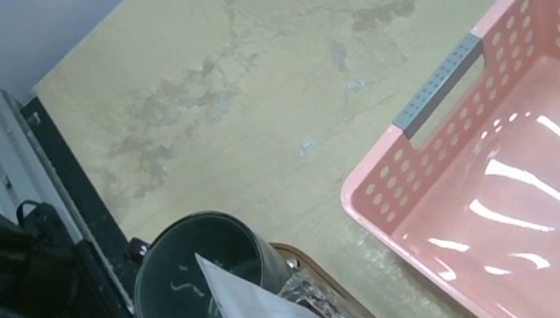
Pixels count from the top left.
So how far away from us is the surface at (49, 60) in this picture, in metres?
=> 0.720 metres
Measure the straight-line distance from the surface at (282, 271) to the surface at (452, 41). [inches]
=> 10.1 inches
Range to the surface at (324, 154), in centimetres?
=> 47.7 centimetres
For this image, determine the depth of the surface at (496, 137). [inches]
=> 16.3 inches
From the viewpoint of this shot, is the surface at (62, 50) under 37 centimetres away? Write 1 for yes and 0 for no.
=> 0
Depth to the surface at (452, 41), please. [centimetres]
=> 47.2 centimetres
